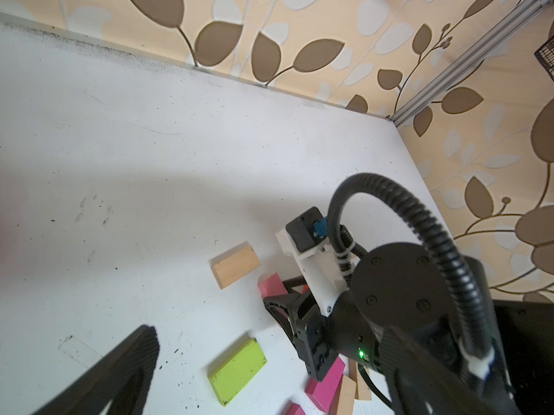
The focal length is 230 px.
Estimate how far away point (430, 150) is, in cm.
72.8
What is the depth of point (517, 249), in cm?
57.5
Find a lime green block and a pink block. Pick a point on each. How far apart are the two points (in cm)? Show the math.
Lime green block: at (228, 379), depth ≈ 24.3 cm
Pink block: at (321, 391), depth ≈ 28.5 cm
Offset in the image plane ≈ 11.5 cm
Depth offset = 28.5 − 24.3 = 4.2 cm
Distance = √(offset in the image plane² + depth offset²) = √(11.5² + 4.2²) = 12.2 cm
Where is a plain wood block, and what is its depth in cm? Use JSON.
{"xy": [344, 399], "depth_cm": 29.4}
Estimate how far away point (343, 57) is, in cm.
53.5
